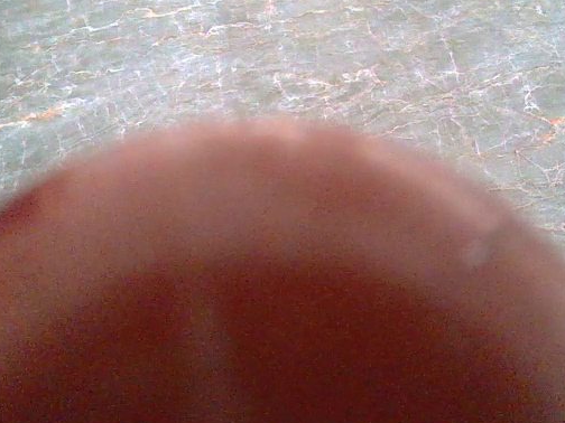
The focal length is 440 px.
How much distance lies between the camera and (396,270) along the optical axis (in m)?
0.213

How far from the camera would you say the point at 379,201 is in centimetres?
24.5

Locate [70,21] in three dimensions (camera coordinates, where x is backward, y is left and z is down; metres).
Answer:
(-0.417, 0.201, -0.180)

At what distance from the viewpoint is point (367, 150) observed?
0.306m

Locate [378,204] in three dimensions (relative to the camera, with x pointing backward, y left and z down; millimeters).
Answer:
(-244, -53, -4)

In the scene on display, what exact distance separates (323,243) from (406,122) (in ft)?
0.464

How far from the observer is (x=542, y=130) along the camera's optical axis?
0.300m

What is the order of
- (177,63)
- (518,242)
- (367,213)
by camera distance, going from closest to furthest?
(367,213) < (518,242) < (177,63)

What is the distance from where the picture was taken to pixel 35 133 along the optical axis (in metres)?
0.350

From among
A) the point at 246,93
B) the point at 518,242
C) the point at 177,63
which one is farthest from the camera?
the point at 177,63

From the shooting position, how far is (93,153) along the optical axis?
33.2 cm

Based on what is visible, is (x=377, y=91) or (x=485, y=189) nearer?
(x=485, y=189)

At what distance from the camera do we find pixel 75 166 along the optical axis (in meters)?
0.328

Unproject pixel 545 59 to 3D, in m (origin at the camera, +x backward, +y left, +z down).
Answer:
(-0.331, -0.200, -0.116)

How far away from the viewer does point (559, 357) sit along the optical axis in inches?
7.57

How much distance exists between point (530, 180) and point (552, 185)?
0.51 inches

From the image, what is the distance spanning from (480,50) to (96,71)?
317 millimetres

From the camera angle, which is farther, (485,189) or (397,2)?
(397,2)

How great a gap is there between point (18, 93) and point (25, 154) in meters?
0.072

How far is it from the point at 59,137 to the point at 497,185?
0.323 metres

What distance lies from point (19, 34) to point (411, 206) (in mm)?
394

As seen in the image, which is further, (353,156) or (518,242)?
(353,156)

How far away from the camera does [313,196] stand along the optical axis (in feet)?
0.798
